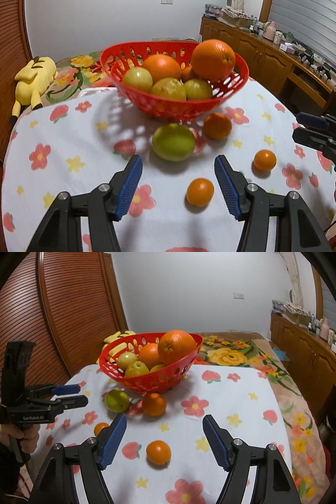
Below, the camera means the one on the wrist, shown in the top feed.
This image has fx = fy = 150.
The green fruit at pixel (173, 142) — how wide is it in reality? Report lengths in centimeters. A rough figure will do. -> About 5 centimeters.
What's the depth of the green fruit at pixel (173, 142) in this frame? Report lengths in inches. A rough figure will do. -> About 7 inches.
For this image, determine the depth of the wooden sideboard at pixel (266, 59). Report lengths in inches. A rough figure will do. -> About 48 inches.
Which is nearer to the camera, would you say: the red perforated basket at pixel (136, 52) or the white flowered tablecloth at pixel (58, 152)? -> The white flowered tablecloth.
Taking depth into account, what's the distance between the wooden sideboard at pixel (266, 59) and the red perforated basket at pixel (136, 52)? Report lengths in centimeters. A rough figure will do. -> About 141 centimeters.
